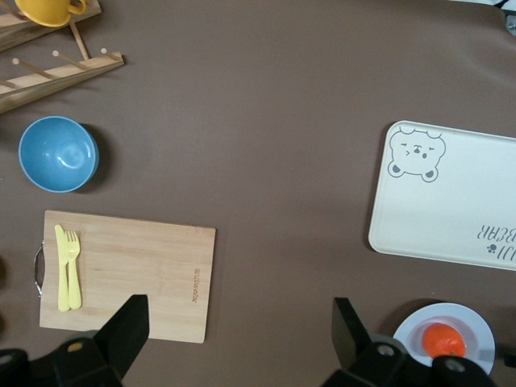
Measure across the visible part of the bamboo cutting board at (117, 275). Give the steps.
Physical span ≈ 32.4 cm
Edge pixels: (45, 268), (209, 285)
Span in pixels = √((209 − 45)² + (285 − 268)²) = 165 px
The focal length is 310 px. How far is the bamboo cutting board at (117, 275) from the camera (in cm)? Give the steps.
Depth = focal length × physical span ÷ span in pixels = 310 × 32.4 ÷ 165 = 60.9 cm
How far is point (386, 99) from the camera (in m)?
0.610
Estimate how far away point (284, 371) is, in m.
0.656
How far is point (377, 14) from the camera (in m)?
0.594
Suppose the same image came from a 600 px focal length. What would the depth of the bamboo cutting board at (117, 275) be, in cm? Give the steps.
Depth = focal length × physical span ÷ span in pixels = 600 × 32.4 ÷ 165 = 117.8 cm
